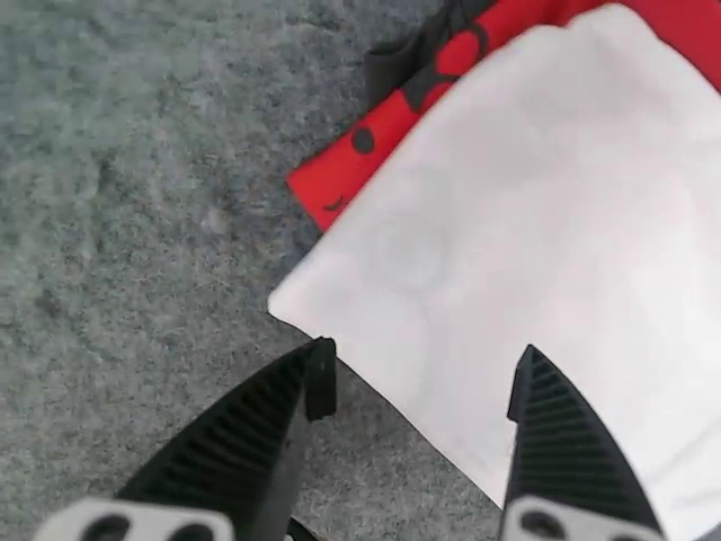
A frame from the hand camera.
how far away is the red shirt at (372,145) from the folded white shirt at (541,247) 6.6 cm.
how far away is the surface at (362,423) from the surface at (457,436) 5.2 cm.
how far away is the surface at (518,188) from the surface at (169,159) 12.9 cm.
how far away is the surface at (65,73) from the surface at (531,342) 19.2 cm.
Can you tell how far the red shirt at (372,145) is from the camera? 17.5 cm.
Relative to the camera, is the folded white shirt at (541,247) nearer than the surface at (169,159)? Yes.
